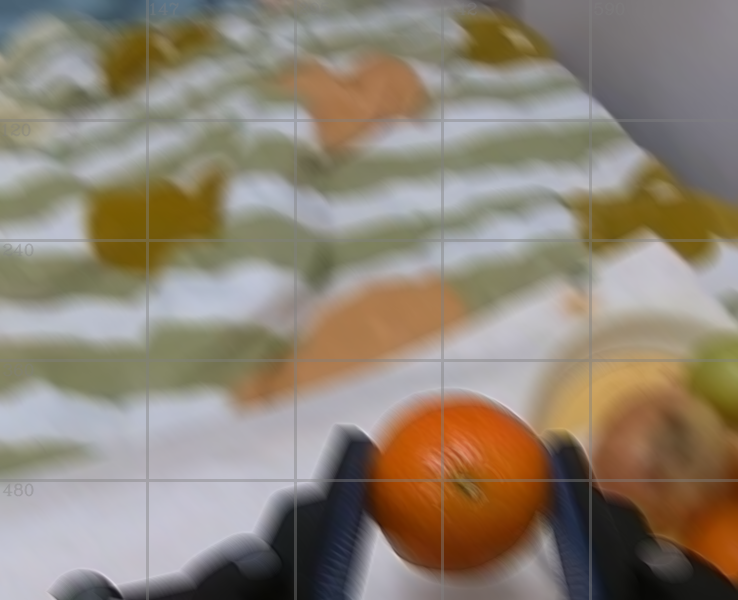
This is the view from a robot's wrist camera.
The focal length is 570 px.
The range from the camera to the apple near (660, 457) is twenty-two centimetres.
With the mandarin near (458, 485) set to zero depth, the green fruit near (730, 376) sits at seventeen centimetres.
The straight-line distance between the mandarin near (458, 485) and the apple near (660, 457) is seventeen centimetres.
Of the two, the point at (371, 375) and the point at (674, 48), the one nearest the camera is the point at (371, 375).
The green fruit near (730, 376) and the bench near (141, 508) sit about thirty-three centimetres from each other.
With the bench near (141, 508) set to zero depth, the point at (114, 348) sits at twenty-eight centimetres.
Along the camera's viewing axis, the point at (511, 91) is eighty-four centimetres out.
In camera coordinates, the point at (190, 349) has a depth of forty-nine centimetres.
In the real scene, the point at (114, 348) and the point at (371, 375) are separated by thirty-three centimetres, point to point.
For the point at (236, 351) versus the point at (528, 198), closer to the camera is the point at (236, 351).
